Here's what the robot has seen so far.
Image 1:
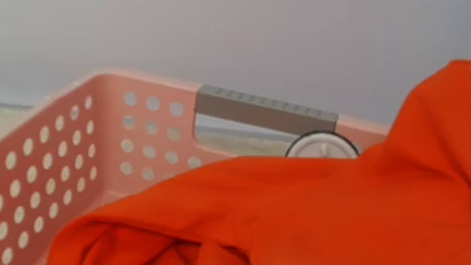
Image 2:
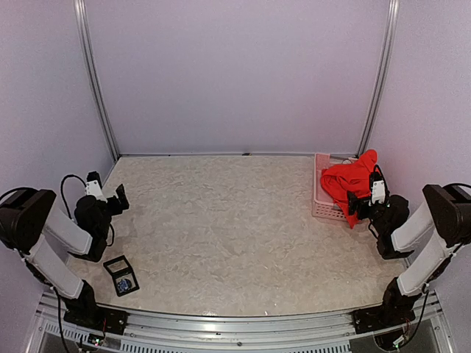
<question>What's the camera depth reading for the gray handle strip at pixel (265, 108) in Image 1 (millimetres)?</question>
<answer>From where the picture was taken, the gray handle strip at pixel (265, 108) in Image 1 is about 332 mm away.</answer>
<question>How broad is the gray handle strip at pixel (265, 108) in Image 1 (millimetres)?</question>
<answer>The real-world width of the gray handle strip at pixel (265, 108) in Image 1 is close to 17 mm.</answer>
